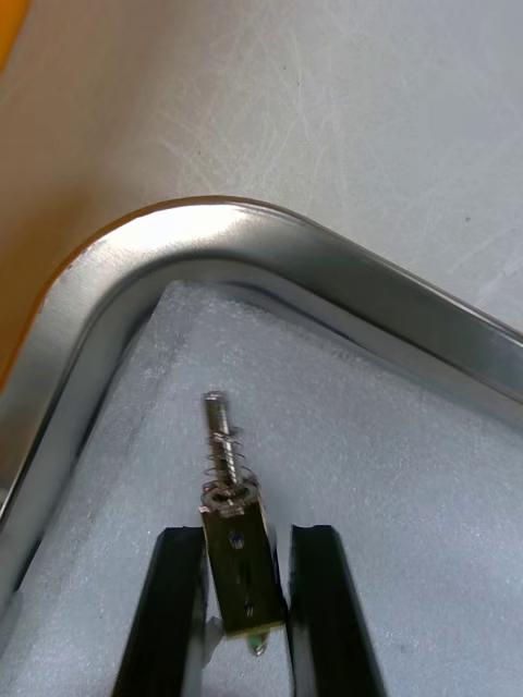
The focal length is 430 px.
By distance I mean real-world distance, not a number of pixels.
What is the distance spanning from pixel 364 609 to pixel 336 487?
3.9cm

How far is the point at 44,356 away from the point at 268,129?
0.075m

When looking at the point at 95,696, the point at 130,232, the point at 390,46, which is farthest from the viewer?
the point at 95,696

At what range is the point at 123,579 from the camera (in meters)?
0.120

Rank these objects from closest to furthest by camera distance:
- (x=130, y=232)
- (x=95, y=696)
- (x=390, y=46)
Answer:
(x=130, y=232) < (x=390, y=46) < (x=95, y=696)

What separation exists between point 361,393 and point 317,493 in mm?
30

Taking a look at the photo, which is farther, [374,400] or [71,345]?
[374,400]

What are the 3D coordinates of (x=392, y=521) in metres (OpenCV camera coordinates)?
(0.040, 0.051, 0.119)

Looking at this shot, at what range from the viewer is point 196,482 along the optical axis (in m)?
0.116

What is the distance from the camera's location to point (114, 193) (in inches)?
4.22

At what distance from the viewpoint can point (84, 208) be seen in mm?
108

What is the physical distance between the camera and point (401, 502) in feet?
0.387

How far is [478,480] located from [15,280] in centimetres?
13.5

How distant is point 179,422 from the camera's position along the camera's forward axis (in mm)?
113

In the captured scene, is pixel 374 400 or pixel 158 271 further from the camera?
pixel 374 400

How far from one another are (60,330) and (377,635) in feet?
0.403

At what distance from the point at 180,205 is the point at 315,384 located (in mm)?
58

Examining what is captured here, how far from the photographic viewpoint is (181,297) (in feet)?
0.354

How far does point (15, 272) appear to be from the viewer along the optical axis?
110 millimetres

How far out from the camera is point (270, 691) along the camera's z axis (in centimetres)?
12.6

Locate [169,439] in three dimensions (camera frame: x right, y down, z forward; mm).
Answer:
(-22, 27, 114)

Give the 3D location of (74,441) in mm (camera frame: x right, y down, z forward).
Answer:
(-43, 25, 104)

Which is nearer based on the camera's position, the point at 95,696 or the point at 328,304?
the point at 328,304
